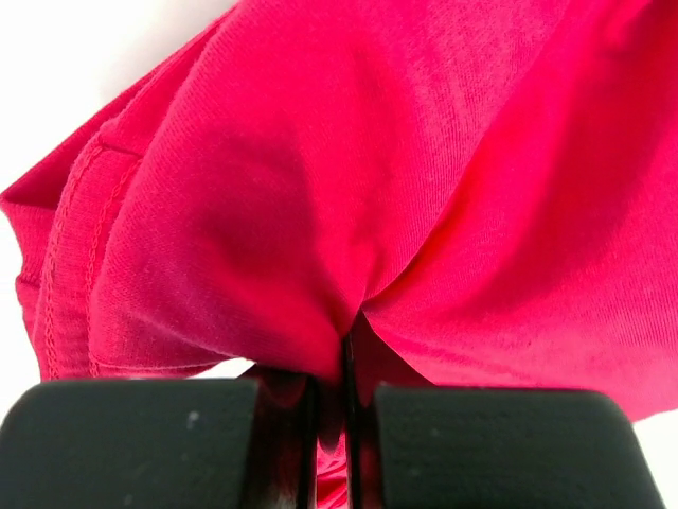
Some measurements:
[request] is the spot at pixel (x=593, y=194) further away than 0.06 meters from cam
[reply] Yes
